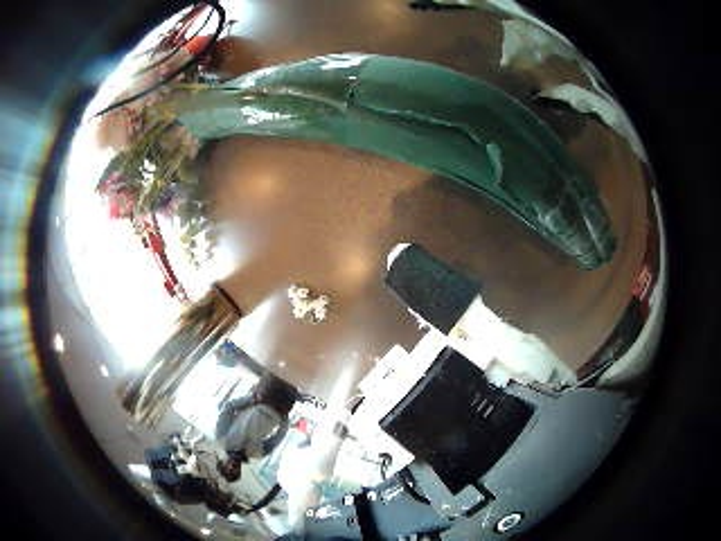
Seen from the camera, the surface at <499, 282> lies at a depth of 3.2 inches.
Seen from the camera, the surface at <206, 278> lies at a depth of 10.3 inches.
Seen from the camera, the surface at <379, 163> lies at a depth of 3.0 inches.
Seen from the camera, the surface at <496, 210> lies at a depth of 2.5 inches.
